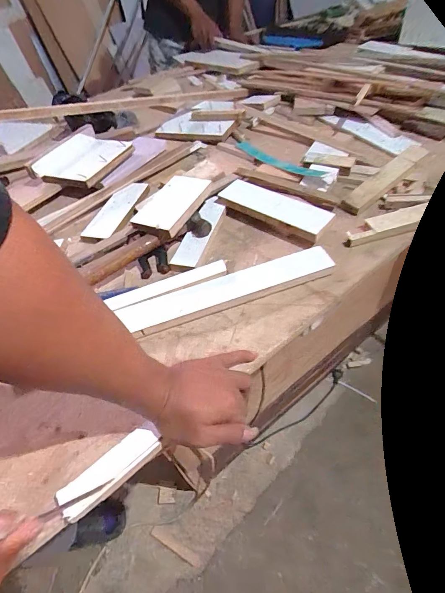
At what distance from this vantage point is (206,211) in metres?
0.628

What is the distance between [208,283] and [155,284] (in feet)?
0.266

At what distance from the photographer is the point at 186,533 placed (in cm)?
91.4

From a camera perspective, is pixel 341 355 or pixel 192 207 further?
pixel 341 355

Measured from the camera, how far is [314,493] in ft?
3.064

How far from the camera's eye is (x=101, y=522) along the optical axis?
922mm

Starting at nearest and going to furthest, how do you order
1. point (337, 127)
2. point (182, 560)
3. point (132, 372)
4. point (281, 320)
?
point (132, 372), point (281, 320), point (337, 127), point (182, 560)

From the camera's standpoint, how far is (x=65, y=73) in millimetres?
2103

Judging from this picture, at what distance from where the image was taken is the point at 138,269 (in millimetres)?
567

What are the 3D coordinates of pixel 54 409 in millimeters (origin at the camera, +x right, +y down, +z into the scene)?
(-213, 144, 416)

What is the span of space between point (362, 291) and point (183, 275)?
545mm

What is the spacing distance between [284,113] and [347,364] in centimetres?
82.6

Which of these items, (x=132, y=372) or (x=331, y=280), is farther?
(x=331, y=280)

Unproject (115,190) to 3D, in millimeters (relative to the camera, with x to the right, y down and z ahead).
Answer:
(-229, -225, 697)

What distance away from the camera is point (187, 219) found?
55.9cm

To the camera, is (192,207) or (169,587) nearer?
(192,207)

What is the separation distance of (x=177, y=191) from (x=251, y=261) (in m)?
0.193

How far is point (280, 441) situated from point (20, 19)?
8.936 feet

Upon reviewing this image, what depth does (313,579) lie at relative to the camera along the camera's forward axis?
816 millimetres

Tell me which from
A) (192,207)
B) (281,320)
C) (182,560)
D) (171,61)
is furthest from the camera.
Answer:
(171,61)

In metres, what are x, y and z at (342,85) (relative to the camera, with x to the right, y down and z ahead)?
(0.301, -0.527, 0.818)

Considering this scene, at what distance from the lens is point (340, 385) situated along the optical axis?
1120 millimetres

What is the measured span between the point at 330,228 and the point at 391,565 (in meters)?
0.878
